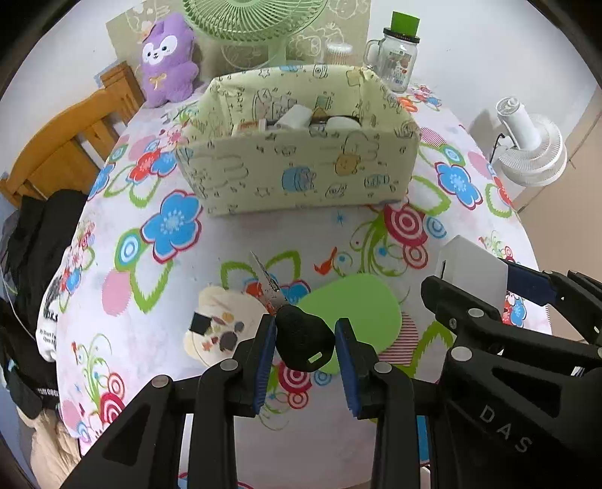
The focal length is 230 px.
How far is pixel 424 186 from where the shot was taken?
24.8cm

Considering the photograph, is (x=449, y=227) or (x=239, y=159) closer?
(x=239, y=159)

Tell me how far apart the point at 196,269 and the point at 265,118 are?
0.685 feet

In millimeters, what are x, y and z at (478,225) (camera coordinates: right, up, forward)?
(223, 47, 229)

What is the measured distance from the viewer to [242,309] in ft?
0.608

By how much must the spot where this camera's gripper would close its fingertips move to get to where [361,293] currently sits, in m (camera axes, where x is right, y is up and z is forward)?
(0.050, 0.008, 0.062)

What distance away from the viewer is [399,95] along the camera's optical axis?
34.7 cm

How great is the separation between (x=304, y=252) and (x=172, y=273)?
134 millimetres

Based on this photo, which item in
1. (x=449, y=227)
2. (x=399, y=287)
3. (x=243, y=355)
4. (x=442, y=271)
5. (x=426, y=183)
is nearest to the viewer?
(x=243, y=355)

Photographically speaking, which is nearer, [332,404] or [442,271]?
[442,271]

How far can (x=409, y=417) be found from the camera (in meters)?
0.051

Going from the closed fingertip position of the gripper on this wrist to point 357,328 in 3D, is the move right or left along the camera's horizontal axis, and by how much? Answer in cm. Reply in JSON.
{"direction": "right", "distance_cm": 4.5}

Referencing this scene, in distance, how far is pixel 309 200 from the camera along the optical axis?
21.4cm

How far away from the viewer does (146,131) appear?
311 mm

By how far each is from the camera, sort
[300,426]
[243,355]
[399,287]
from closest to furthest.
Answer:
[243,355]
[300,426]
[399,287]

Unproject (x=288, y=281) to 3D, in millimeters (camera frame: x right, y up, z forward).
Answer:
(-13, -17, 204)

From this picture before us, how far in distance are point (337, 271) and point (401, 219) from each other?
0.308ft

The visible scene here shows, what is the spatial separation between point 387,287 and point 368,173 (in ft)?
0.331

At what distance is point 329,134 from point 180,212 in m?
0.186

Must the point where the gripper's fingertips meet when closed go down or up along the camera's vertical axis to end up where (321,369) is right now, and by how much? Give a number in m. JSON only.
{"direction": "down", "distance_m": 0.051}

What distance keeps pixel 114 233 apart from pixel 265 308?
229 mm

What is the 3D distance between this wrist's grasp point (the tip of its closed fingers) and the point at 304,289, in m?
0.072

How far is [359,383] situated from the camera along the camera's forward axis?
0.071 meters

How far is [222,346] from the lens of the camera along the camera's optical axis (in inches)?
6.84

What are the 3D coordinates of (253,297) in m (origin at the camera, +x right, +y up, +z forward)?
(-0.042, -0.030, 0.190)

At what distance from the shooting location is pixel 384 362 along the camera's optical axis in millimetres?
78

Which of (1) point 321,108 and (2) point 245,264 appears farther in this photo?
(1) point 321,108
